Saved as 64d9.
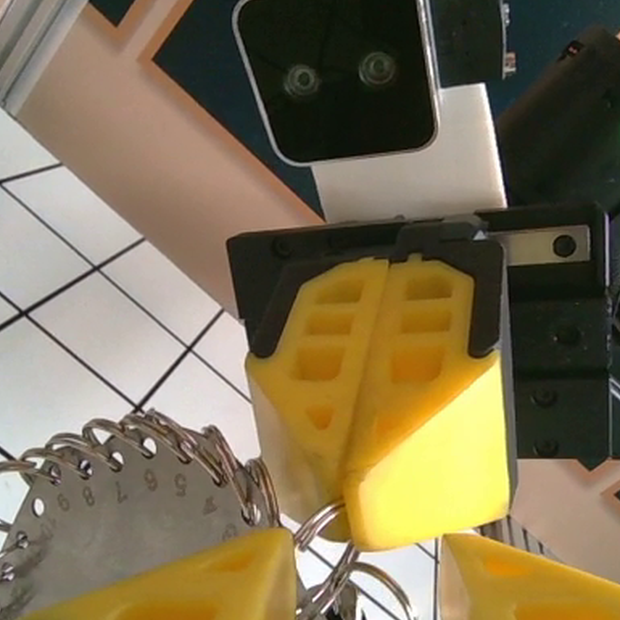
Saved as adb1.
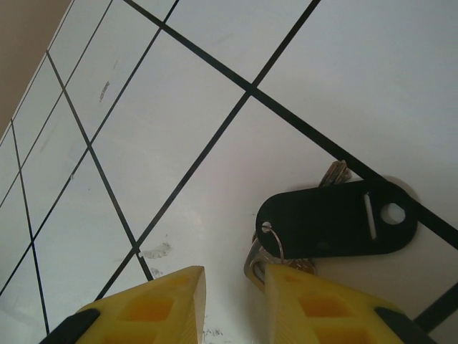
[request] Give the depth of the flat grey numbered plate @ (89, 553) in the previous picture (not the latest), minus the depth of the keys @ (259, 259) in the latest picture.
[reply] 3.1 centimetres
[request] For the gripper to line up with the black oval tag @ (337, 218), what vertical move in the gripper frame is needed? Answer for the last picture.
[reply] 2.1 centimetres up
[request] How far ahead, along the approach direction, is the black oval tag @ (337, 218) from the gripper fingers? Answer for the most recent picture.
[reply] About 0.5 centimetres
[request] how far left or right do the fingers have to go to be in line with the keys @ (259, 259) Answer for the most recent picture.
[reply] 0.9 centimetres right
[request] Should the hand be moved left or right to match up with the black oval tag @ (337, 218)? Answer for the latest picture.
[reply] Right
